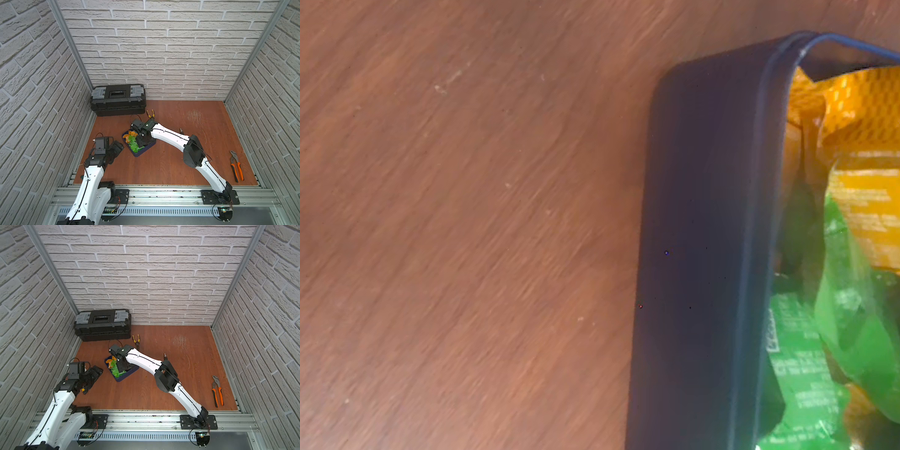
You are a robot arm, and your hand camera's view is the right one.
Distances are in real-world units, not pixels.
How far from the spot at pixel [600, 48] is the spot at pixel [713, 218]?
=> Around 0.07 metres, point to point.
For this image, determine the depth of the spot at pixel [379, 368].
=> 0.16 metres, roughly.
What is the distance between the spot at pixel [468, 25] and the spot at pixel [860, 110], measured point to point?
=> About 0.13 metres apart.
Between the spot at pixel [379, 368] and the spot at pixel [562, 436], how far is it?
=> My estimate is 0.07 metres.
